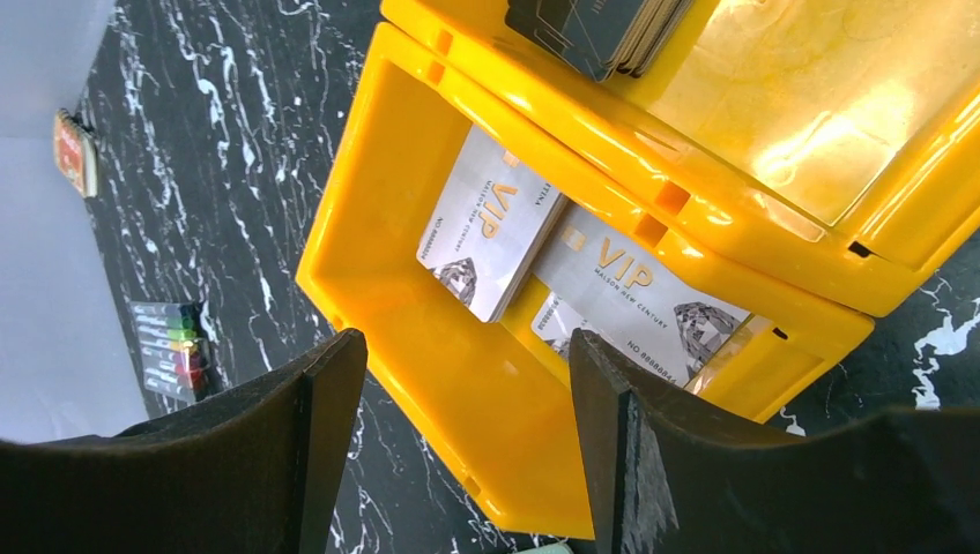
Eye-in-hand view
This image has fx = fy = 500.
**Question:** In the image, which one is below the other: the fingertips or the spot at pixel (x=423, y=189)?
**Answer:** the fingertips

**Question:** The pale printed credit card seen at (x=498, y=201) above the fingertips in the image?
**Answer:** yes

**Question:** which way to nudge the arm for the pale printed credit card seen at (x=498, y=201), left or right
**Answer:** right

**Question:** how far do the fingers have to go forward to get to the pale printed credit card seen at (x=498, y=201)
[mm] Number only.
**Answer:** 86

